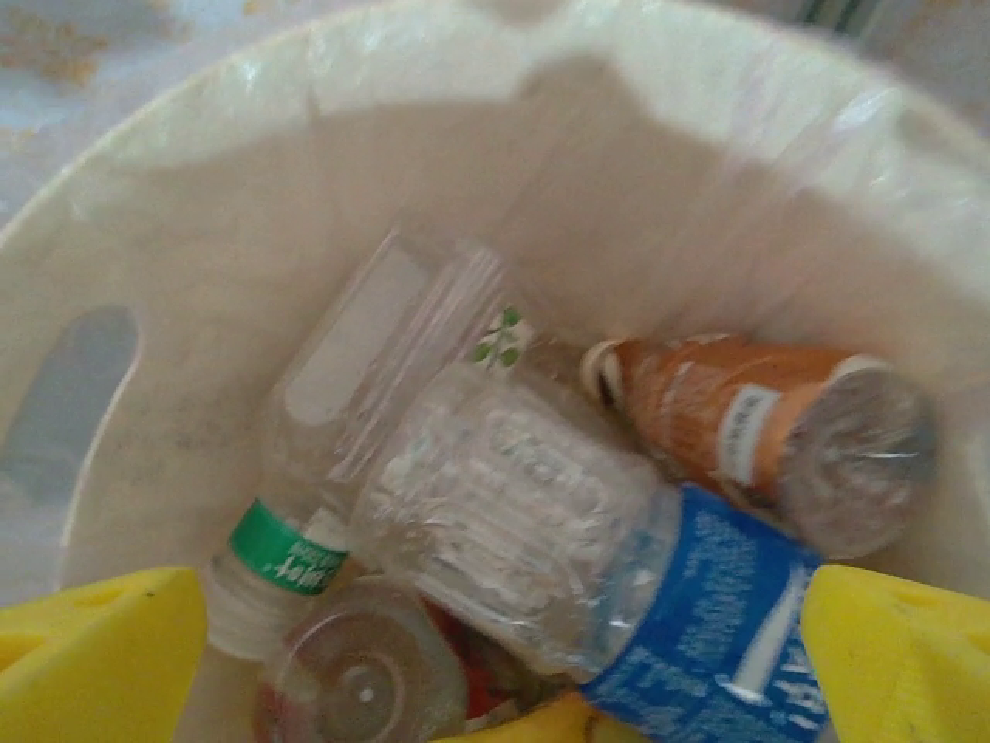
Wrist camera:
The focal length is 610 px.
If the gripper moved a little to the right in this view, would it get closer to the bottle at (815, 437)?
yes
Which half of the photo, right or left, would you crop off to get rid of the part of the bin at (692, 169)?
right
